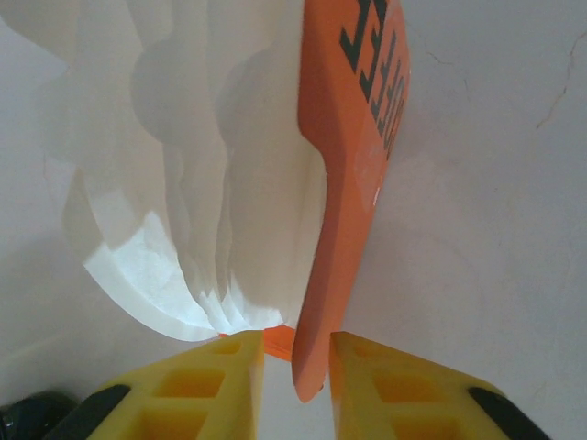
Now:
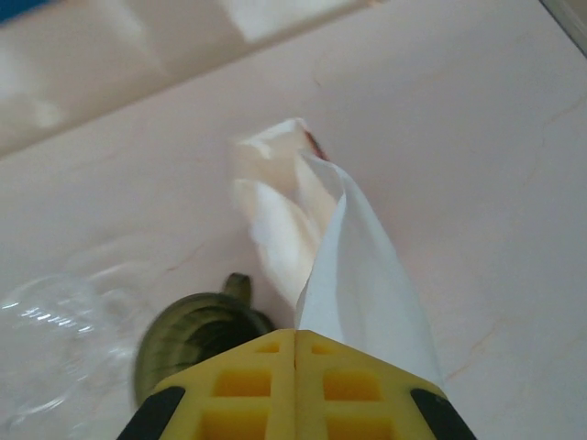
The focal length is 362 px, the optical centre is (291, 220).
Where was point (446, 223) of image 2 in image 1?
[378, 219]
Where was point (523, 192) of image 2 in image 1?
[533, 147]
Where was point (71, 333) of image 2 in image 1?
out of view
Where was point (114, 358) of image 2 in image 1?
out of view
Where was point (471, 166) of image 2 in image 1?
[431, 94]
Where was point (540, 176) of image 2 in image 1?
[572, 107]
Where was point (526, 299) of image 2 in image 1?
[528, 370]
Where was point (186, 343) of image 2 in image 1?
out of view
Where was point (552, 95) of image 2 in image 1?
out of view
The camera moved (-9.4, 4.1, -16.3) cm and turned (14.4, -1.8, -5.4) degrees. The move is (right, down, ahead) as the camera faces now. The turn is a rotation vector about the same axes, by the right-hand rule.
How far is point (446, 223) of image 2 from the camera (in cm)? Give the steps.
Match in image 1: (378, 219)
Lens distortion: small
Corrected for the turn = (378, 219) rotated by (-14.4, 1.8, 5.4) degrees = (389, 321)
Parallax in y = 321 - 223 = 98 px
Pixels from centre = 321 - 220 = 101 px
Depth = (focal length * move down - pixels from centre * move ahead) / parallax = (362 * 4.1 - 101 * (-16.3)) / 98 = (1484.2 - (-1646.3)) / 98 = 3130.5 / 98 = 31.9 cm
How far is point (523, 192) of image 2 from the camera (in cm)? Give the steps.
Match in image 1: (533, 147)
Lens distortion: small
Corrected for the turn = (533, 147) rotated by (-14.4, 1.8, 5.4) degrees = (549, 262)
Parallax in y = 262 - 192 = 70 px
Pixels from centre = 262 - 220 = 42 px
Depth = (focal length * move down - pixels from centre * move ahead) / parallax = (362 * 4.1 - 42 * (-16.3)) / 70 = (1484.2 - (-684.6)) / 70 = 2168.8 / 70 = 31.0 cm
